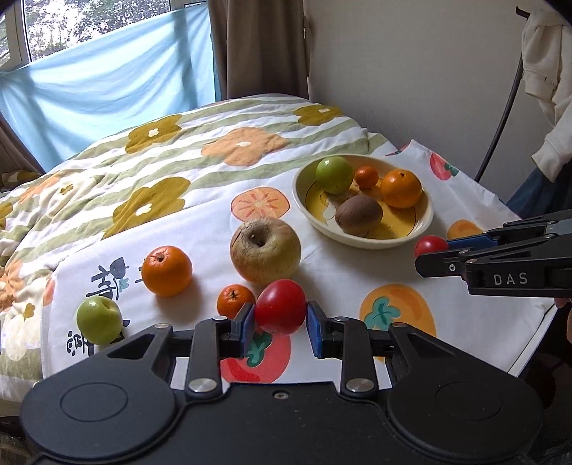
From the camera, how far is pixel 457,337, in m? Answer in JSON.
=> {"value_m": 0.234}
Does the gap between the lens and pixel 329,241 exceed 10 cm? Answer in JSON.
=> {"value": true}
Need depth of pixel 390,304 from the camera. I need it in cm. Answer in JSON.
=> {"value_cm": 26.8}
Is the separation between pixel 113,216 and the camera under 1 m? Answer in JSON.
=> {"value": true}
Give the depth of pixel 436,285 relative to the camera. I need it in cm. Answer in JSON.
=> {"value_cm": 28.1}
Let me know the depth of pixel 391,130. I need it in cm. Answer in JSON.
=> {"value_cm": 101.5}
